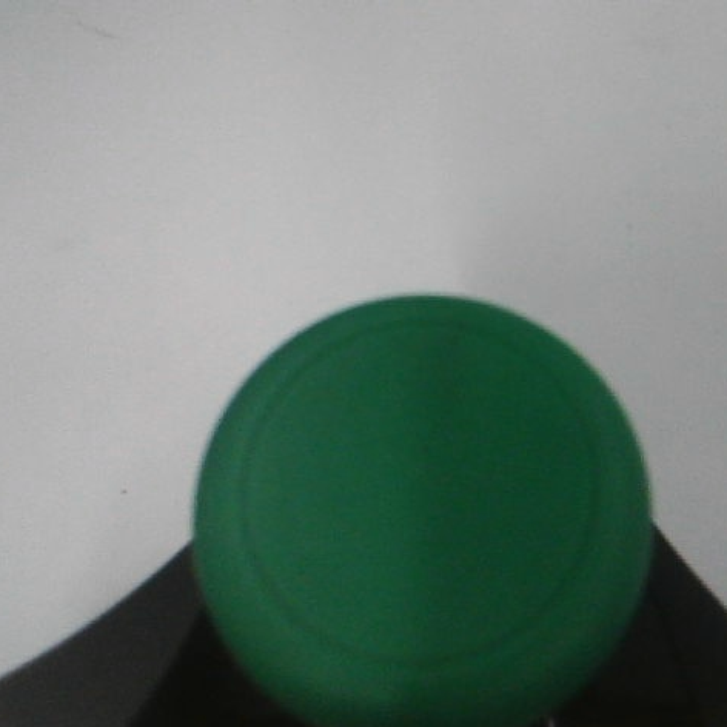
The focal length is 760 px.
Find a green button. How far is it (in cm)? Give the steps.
Position in the image: (424, 522)
Endpoints: (194, 517), (649, 517)
Apparent size = 649 - 194 = 455 px
True size ≈ 4.0 cm
Distance from the camera = focal length × true size / apparent size = 760 × 4.0 / 455 = 6.7 cm
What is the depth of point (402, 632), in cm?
6.2
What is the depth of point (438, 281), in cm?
16.3
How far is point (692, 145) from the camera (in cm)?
18.7
